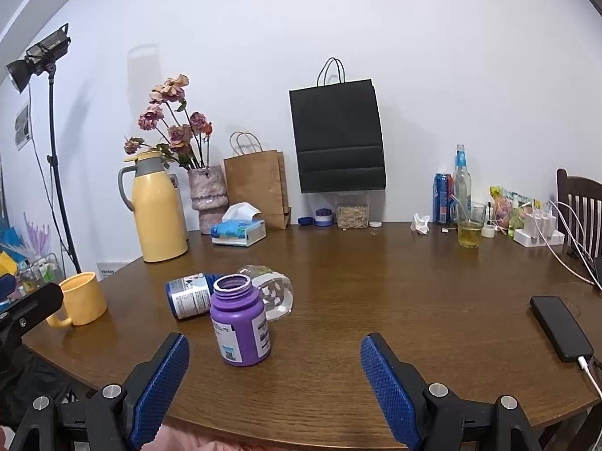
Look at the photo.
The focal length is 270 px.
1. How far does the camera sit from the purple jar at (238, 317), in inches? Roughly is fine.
11 in
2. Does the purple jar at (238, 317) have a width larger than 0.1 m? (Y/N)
N
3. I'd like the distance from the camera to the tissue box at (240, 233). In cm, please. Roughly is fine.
74 cm
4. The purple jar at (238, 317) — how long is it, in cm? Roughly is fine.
11 cm
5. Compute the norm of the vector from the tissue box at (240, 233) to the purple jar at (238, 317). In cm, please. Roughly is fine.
48 cm
